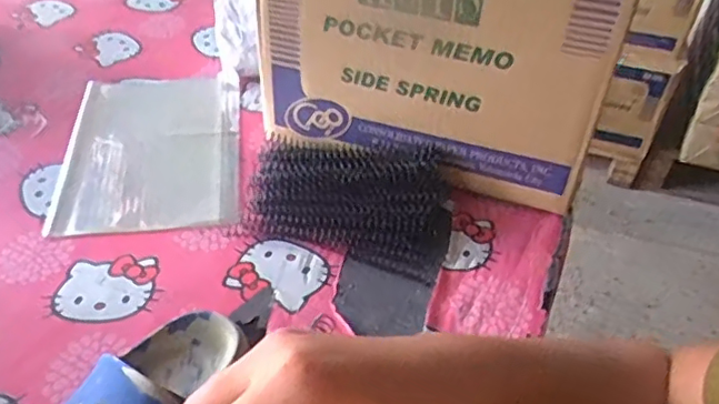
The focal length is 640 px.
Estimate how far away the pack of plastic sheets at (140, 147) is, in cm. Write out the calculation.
Edges: (46, 212), (239, 212)
Real size ~ 20.3 cm
Size in pixels = 239 - 46 = 193 px
Depth = focal length * real size / size in pixels = 640 * 20.3 / 193 = 67.3 cm
